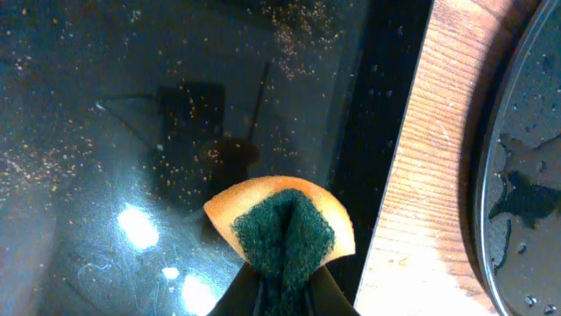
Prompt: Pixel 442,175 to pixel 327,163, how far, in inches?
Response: 3.6

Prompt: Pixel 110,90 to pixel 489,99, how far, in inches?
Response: 9.1

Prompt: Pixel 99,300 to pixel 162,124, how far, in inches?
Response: 3.7

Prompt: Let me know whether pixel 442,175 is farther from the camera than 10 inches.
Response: No

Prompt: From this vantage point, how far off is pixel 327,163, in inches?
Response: 6.5

